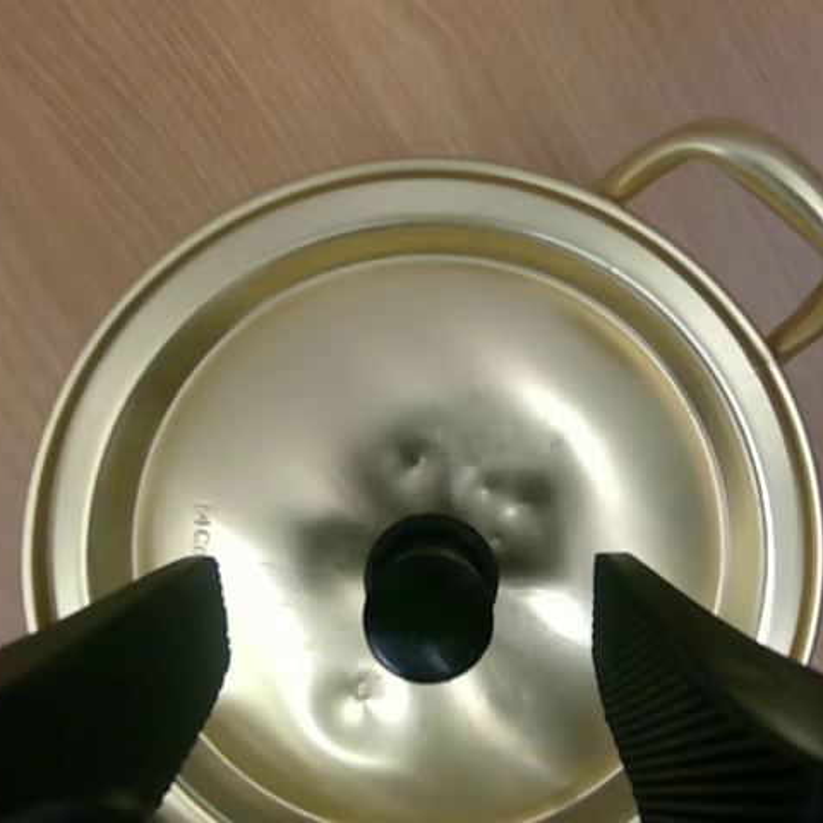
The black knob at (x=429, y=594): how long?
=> 1.3 inches
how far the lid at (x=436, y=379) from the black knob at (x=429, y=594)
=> 2.0 inches
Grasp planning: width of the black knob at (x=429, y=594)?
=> 0.9 inches
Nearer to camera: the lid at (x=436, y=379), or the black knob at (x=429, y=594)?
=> The black knob
